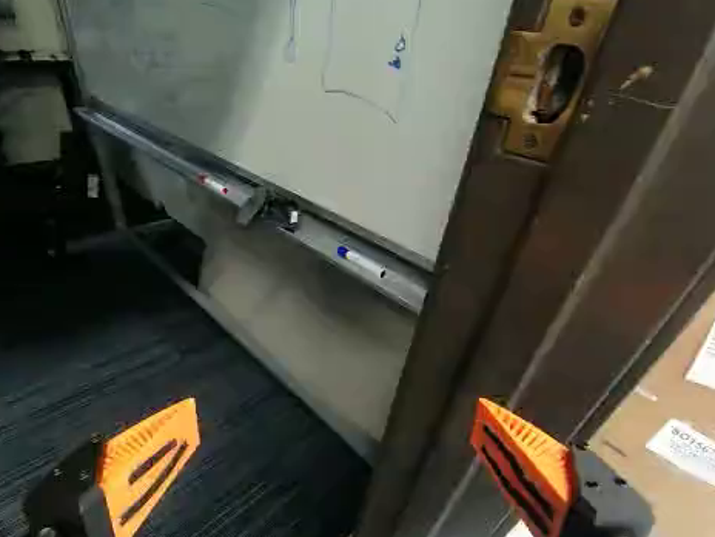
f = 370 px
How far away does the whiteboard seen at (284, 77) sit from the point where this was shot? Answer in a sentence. In this image, the depth of the whiteboard seen at (284, 77) is roughly 75.8 centimeters.
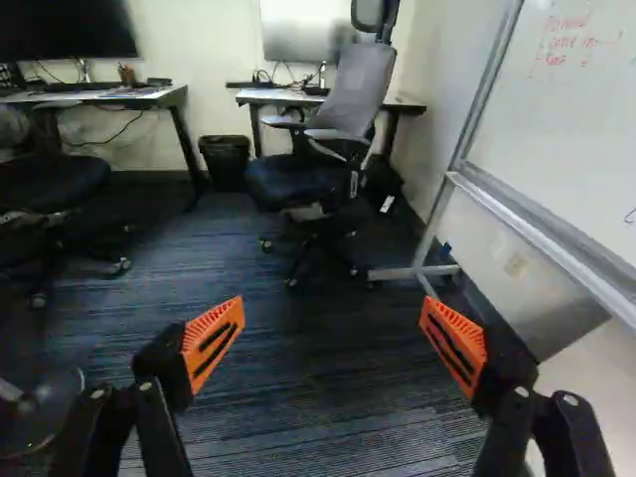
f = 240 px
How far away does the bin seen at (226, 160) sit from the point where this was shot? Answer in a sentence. In this image, the depth of the bin seen at (226, 160) is roughly 196.2 centimeters.
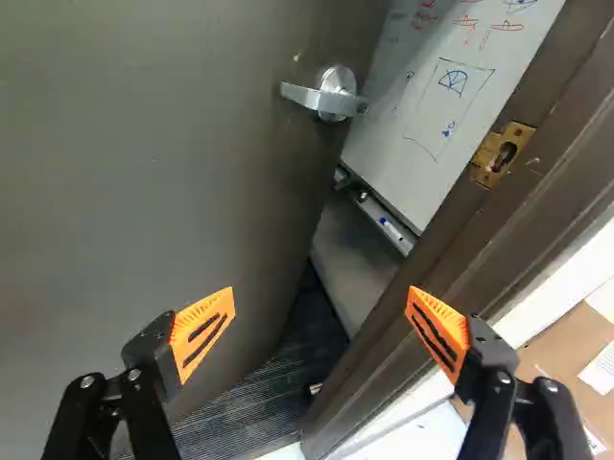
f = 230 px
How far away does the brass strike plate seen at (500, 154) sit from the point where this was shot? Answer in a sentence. In this image, the depth of the brass strike plate seen at (500, 154) is roughly 25.6 centimeters.
